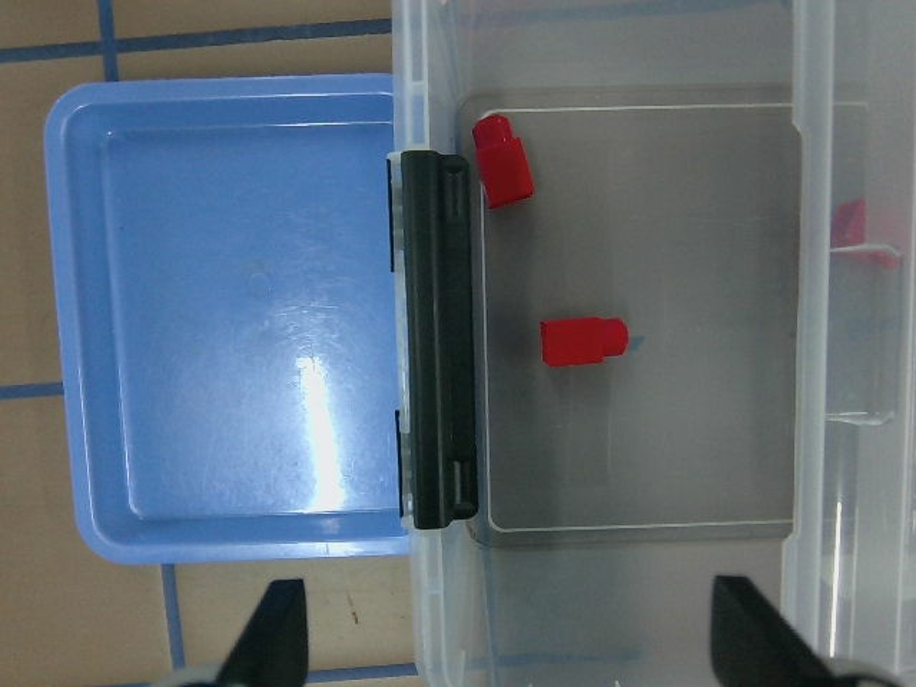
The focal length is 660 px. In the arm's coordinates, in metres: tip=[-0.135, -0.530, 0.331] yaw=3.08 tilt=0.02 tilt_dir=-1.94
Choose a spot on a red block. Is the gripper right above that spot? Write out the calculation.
Red block: pixel (583, 339)
Going straight down, the gripper lands at: (484, 436)
Gap right in the image ≈ 0.071 m
Gap up in the image ≈ 0.036 m
Image right, in the arm's axes = (cos(yaw), sin(yaw)) = (cos(3.08), sin(3.08)) = (-0.998, 0.062)
Image up, in the arm's axes = (-sin(yaw), cos(yaw)) = (-0.062, -0.998)
Move = gap right × image right + gap up × image up = 0.071 × (-0.998, 0.062) + 0.036 × (-0.062, -0.998) = (-0.073, -0.032) m
New position = tip + move = (-0.135, -0.530) + (-0.073, -0.032) = (-0.208, -0.562) m
Distance to move = √((-0.073)² + (-0.032)²) = 0.080 m
Lined up (within 0.02 m)? 0.080 ≥ 0.02, so no
